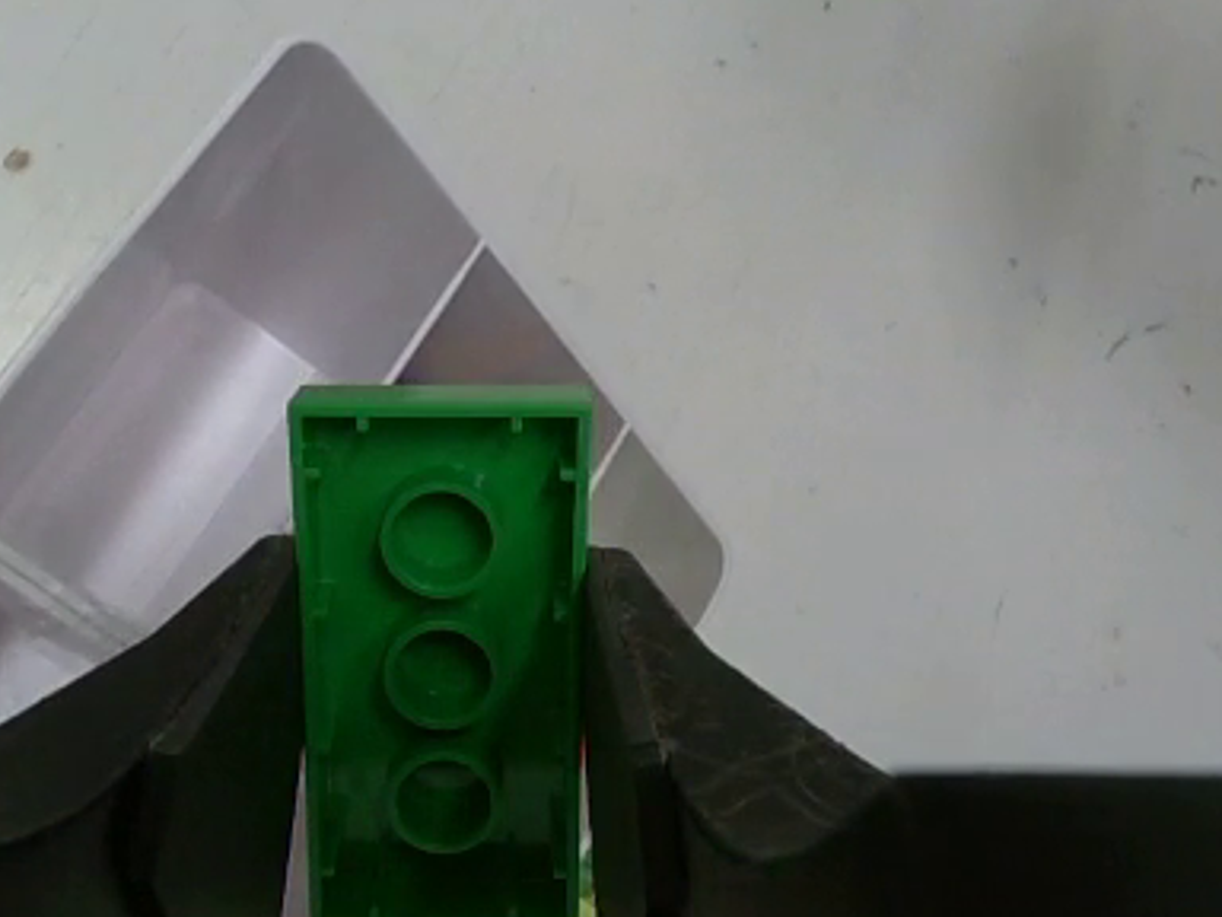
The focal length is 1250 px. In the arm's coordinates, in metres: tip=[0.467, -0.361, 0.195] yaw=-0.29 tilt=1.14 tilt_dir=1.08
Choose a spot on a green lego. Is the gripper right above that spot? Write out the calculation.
Green lego: pixel (440, 495)
Spot straight below the gripper: (446, 576)
Offset right in the picture ≈ -0.006 m
Offset up in the picture ≈ 0.007 m
Picture right, in the arm's axes = (cos(yaw), sin(yaw)) = (cos(-0.29), sin(-0.29)) = (0.958, -0.286)
Picture up, in the arm's axes = (-sin(yaw), cos(yaw)) = (0.286, 0.958)
Move = offset right × picture right + offset up × picture up = -0.006 × (0.958, -0.286) + 0.007 × (0.286, 0.958) = (-0.004, 0.008) m
Target = tip + move = (0.467, -0.361) + (-0.004, 0.008) = (0.463, -0.353) m
Distance to move = √((-0.004)² + 0.008²) = 0.009 m
Lined up (within 0.02 m)? 0.009 < 0.02, so yes
